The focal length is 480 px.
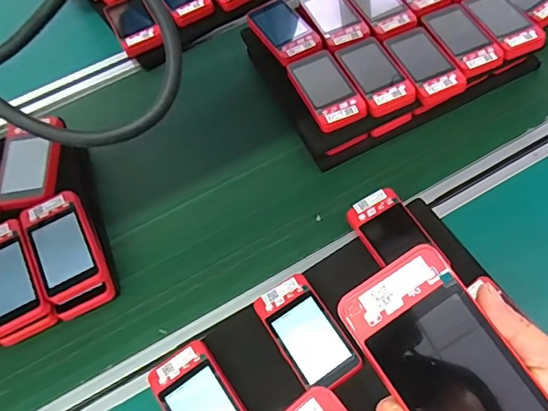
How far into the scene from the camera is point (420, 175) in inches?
24.82

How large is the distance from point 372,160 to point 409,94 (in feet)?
0.334

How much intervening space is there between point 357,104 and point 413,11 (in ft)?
0.565

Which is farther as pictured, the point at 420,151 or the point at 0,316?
the point at 420,151

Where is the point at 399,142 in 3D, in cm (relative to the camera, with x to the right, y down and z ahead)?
(16.9, -8.5, 62.7)

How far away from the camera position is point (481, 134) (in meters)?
0.617

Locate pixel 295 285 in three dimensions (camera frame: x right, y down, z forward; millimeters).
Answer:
(24, 85, 509)

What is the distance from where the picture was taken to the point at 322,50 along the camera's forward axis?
0.624 meters

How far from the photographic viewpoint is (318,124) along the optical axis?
0.580 meters

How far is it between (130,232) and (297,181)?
22.1 centimetres

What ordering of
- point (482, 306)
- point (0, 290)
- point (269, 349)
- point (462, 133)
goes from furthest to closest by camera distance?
point (462, 133) → point (0, 290) → point (269, 349) → point (482, 306)

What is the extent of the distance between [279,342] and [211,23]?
508 mm

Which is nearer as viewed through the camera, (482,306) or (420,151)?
(482,306)

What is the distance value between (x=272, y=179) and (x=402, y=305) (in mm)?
435

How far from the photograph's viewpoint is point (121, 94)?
2.380ft

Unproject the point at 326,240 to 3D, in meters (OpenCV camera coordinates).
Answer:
(0.063, 0.041, 0.564)

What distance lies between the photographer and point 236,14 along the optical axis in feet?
2.472

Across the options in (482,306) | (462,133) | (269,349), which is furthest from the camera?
(462,133)

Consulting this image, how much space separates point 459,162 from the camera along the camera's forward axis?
2.043 ft

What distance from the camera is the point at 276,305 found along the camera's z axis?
502 mm

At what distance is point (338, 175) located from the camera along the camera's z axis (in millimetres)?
644

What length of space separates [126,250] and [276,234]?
0.180m
